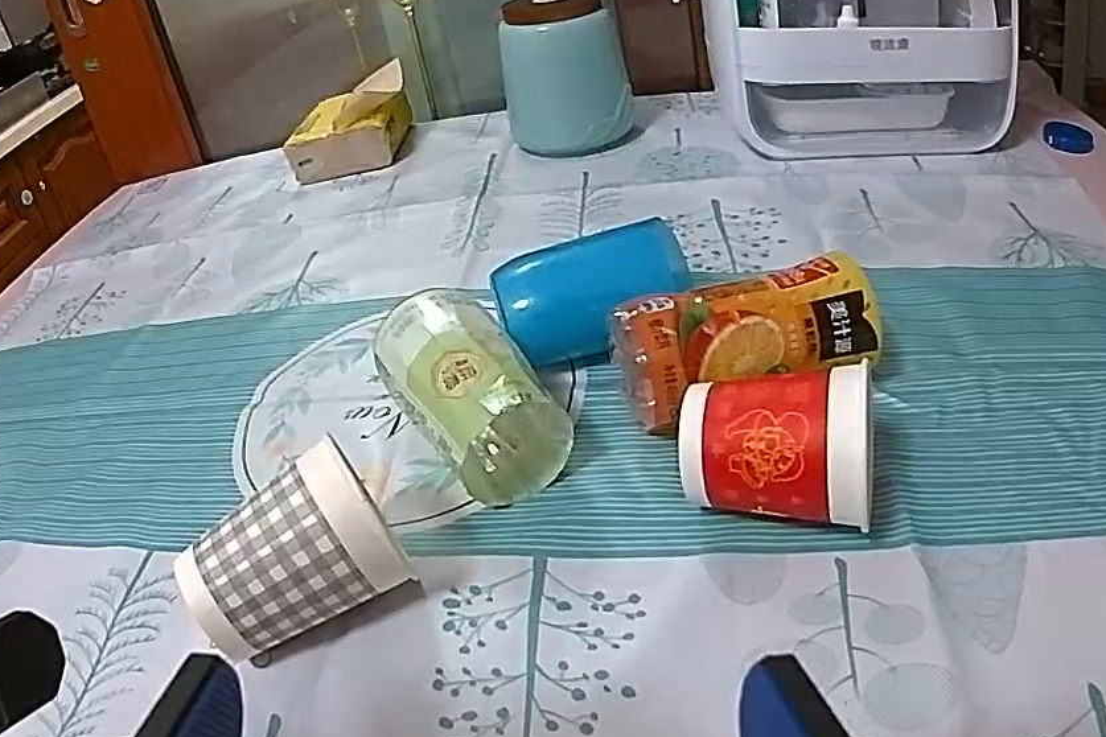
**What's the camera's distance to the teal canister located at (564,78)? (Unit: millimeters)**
Roughly 626 mm

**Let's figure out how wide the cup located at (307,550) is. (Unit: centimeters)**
Roughly 6 cm

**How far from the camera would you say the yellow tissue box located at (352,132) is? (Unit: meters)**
Roughly 0.72 m

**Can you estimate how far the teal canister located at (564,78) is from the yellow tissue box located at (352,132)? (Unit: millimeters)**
Roughly 213 mm

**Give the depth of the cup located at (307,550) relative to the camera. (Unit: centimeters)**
Roughly 30 cm

